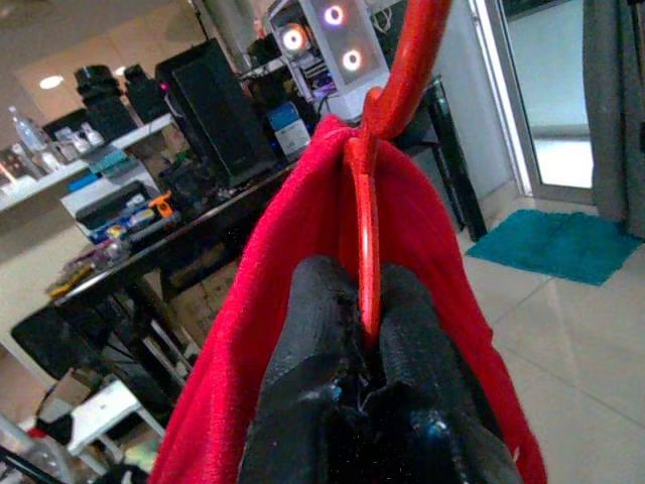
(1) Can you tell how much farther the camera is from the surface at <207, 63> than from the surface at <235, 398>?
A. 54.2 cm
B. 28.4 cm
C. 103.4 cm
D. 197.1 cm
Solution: C
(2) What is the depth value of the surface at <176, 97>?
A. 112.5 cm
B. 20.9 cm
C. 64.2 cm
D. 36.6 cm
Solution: A
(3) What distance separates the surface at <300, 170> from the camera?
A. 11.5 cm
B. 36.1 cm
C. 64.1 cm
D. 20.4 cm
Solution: A
